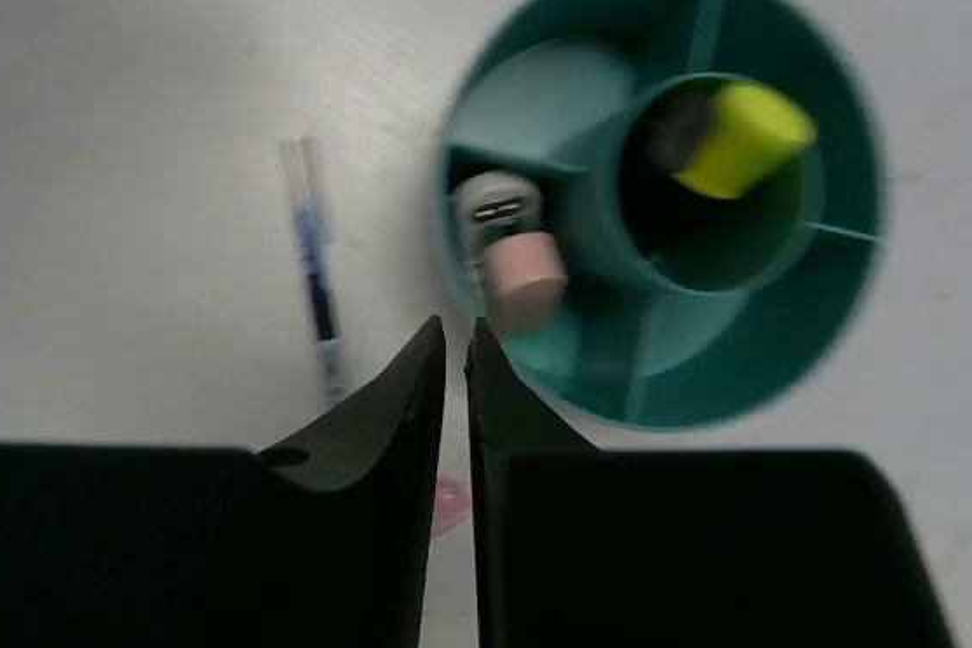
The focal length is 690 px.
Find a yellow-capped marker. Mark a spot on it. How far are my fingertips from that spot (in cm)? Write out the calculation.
Where the fingertips would meet: pixel (455, 333), depth ≈ 14.9 cm
Yellow-capped marker: pixel (760, 129), depth ≈ 18.0 cm
Ahead = object depth - fingertip depth = 18.0 - 14.9 = 3.1 cm
Right of the fingertips ≈ 7.9 cm
Down from the fingertips ≈ -5.0 cm
Straight-line distance = √(ahead² + right² + down²) = √(3.1² + 7.9² + (-5.0)²) = 9.8 cm
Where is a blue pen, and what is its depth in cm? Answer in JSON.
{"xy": [307, 213], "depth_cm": 28.2}
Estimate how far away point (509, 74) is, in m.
0.277
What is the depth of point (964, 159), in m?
0.328
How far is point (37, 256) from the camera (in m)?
0.267
